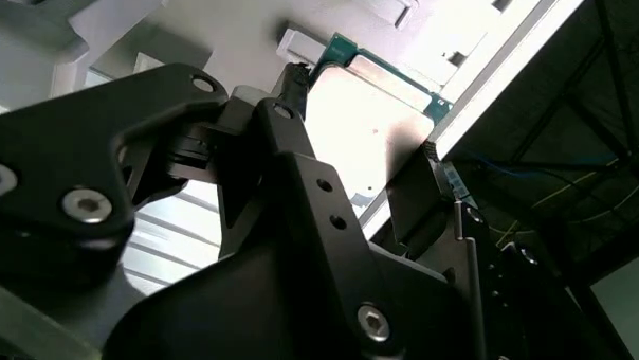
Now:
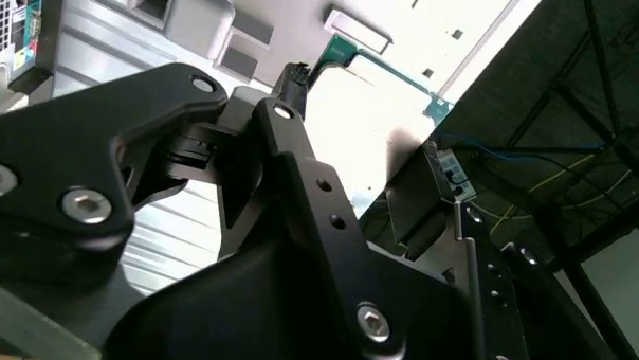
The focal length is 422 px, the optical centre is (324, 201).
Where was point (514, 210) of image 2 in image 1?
[518, 225]
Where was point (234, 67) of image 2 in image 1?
hidden
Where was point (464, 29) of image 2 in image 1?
[467, 52]
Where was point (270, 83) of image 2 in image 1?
hidden
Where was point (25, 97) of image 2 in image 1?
out of view
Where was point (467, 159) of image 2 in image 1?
[468, 172]
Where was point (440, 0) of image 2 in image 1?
[434, 15]
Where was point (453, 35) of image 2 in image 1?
[451, 60]
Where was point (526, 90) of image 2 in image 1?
[532, 100]
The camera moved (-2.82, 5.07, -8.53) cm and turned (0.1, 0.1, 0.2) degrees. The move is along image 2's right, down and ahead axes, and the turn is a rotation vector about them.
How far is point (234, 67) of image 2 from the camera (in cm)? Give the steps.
Match in image 1: hidden, so can't triangulate
Depth: about 33.8 cm
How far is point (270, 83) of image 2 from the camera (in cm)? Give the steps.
Match in image 1: hidden, so can't triangulate
Depth: about 37.7 cm
